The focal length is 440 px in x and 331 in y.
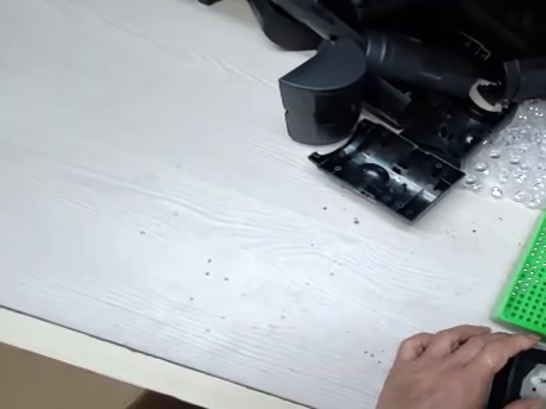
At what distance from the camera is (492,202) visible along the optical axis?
0.38 meters

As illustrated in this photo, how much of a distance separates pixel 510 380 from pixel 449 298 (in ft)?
0.30

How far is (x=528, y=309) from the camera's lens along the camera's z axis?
31.8cm

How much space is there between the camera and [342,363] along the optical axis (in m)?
0.34

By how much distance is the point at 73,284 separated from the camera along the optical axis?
395mm

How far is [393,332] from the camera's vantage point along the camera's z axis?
1.107 feet

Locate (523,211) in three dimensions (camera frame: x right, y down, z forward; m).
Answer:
(0.222, 0.010, 0.368)

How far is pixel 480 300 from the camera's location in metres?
0.34

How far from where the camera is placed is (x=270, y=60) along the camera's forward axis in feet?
1.57

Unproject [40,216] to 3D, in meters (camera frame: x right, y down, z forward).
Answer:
(-0.151, 0.012, 0.428)

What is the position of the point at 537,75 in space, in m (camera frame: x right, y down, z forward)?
(0.239, -0.167, 0.370)

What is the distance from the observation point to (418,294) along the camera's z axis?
0.35m

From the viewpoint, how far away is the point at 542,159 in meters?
0.36
